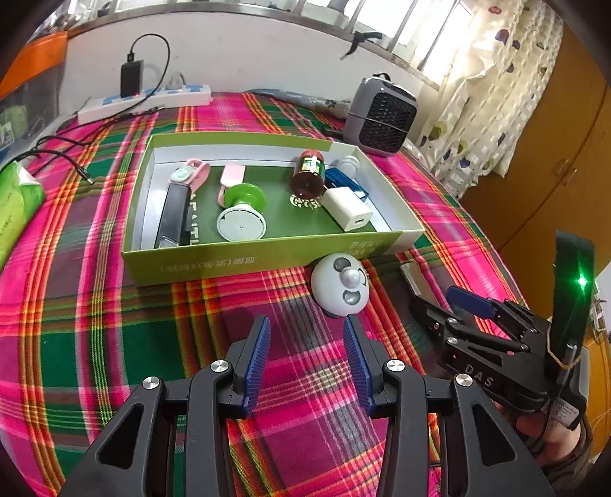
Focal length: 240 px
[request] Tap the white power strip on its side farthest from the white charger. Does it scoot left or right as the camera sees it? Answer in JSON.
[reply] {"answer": "right"}
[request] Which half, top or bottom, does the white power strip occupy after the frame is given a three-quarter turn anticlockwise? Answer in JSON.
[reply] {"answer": "top"}
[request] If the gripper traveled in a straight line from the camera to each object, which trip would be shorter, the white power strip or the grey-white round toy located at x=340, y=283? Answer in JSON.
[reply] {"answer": "the grey-white round toy"}
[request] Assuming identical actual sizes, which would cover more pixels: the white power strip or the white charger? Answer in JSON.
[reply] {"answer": "the white charger"}
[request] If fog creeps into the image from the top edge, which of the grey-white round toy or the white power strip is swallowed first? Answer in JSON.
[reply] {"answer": "the white power strip"}
